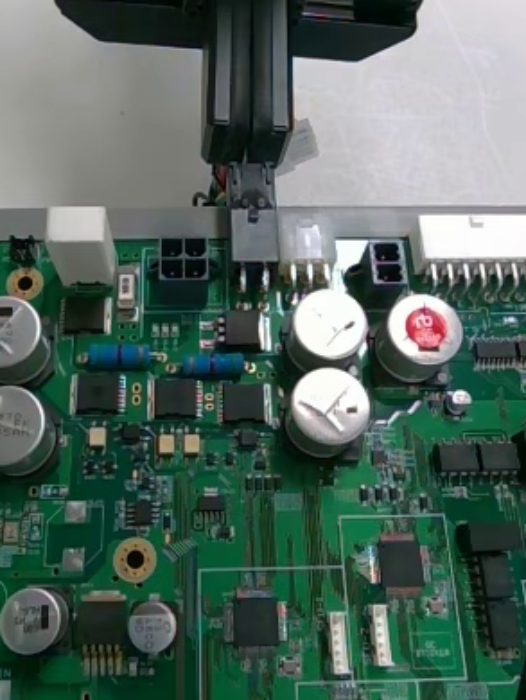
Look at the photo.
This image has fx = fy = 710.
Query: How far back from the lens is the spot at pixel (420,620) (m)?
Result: ~0.160 m.
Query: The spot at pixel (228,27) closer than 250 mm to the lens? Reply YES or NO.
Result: YES.
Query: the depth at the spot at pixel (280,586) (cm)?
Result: ~16.0 cm.
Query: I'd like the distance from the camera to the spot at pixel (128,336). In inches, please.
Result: ~7.0 in.
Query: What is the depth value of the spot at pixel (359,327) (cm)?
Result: ~16.7 cm.
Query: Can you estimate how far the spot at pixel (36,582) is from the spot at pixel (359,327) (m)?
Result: ~0.093 m.
